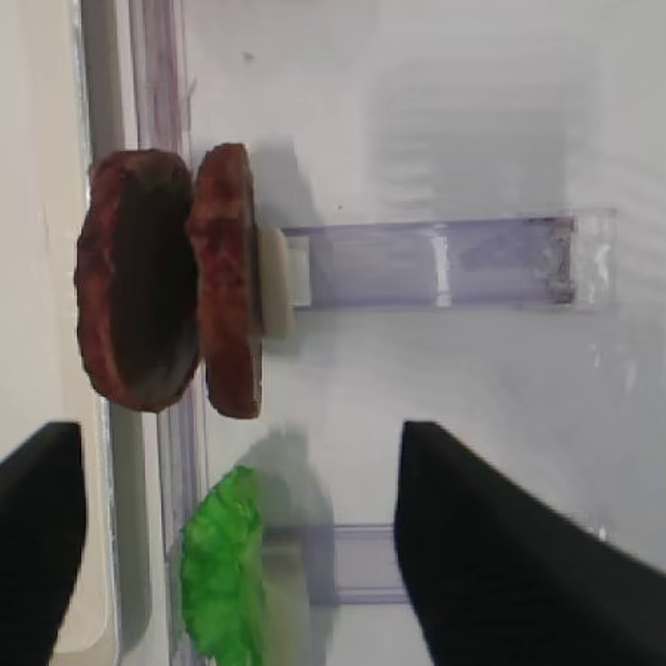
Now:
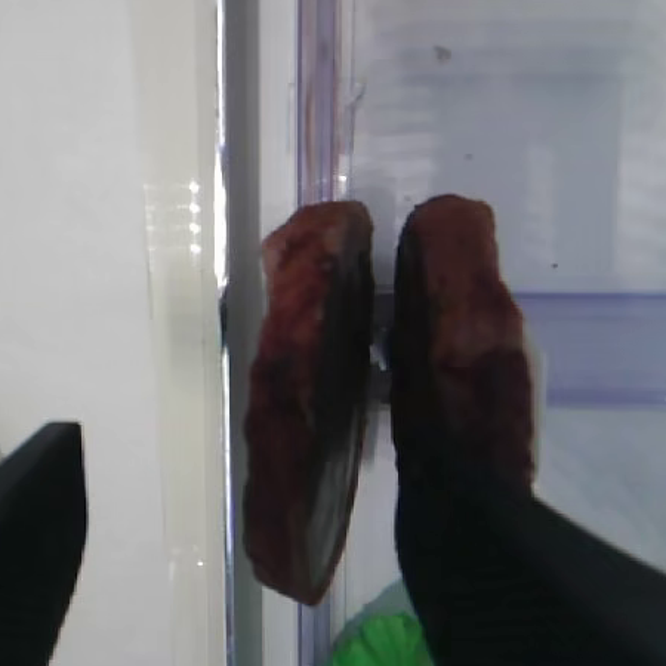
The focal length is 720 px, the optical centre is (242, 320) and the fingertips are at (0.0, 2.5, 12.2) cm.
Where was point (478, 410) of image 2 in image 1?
[210, 254]
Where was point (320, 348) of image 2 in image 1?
[117, 222]
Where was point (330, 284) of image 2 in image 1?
[127, 187]
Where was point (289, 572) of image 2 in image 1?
[107, 374]
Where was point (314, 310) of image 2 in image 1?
[113, 200]
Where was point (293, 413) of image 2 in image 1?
[101, 264]
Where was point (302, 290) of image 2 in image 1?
[106, 189]
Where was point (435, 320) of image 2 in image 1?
[193, 208]
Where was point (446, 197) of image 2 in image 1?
[223, 144]
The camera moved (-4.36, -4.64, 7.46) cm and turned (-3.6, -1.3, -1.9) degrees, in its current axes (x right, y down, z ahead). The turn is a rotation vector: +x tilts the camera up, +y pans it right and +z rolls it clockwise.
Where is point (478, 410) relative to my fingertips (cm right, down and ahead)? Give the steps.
Same point in image 1: (210, 254)
Lens distortion: small
Corrected for the turn = (210, 254) rotated by (3.6, 1.3, 1.9) degrees = (229, 207)
Disparity in x = 229 - 478 = -249 px
Pixels from centre = 229 - 242 = -13 px
Depth = (focal length × move right - pixels from centre × move ahead) / disparity = (720 × (-4.36) - (-13) × 7.46) / (-249) = (-3139.2 - (-96.98)) / (-249) = -3042.22 / (-249) = 12.2 cm
Right of the camera = (x - centre x) × depth / focal length = (478 - 242) × 12.2 / 720 = 4.0 cm
Down from the camera = (y - centre y) × depth / focal length = (410 - 320) × 12.2 / 720 = 1.5 cm
Offset = (right, down, depth) - fingertips = (4.0, 1.5, 12.2) - (0.0, 2.5, 12.2) = (4.0, -1.0, 0.0) cm
Between the fingers? maybe
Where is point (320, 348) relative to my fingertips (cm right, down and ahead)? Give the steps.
Same point in image 1: (117, 222)
Lens distortion: small
Corrected for the turn = (117, 222) rotated by (3.6, 1.3, 1.9) degrees = (137, 172)
Disparity in x = 137 - 320 = -183 px
Pixels from centre = 137 - 242 = -105 px
Depth = (focal length × move right - pixels from centre × move ahead) / disparity = (720 × (-4.36) - (-105) × 7.46) / (-183) = (-3139.2 - (-783.3)) / (-183) = -2355.9 / (-183) = 12.9 cm
Right of the camera = (x - centre x) × depth / focal length = (320 - 242) × 12.9 / 720 = 1.4 cm
Down from the camera = (y - centre y) × depth / focal length = (348 - 320) × 12.9 / 720 = 0.5 cm
Offset = (right, down, depth) - fingertips = (1.4, 0.5, 12.9) - (0.0, 2.5, 12.2) = (1.4, -2.0, 0.7) cm
Between the fingers? maybe
